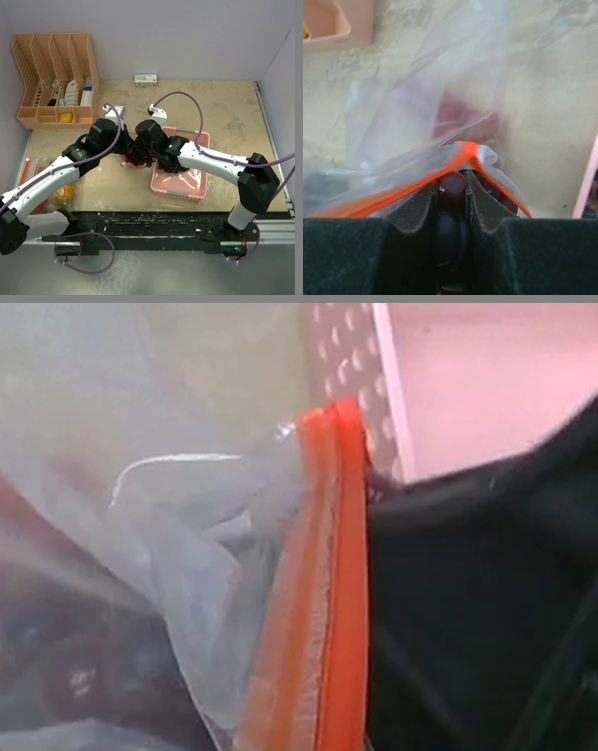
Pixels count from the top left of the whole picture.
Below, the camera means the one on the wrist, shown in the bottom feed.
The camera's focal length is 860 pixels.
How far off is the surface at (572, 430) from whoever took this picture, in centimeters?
~10.6 centimeters.
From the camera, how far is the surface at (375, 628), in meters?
~0.144 meters.
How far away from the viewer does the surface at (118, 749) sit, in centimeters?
~28.9 centimeters.
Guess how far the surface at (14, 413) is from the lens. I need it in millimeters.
~321 millimeters.
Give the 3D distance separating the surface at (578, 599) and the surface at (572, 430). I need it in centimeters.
~2.5 centimeters.
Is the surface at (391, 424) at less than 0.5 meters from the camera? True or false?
True.
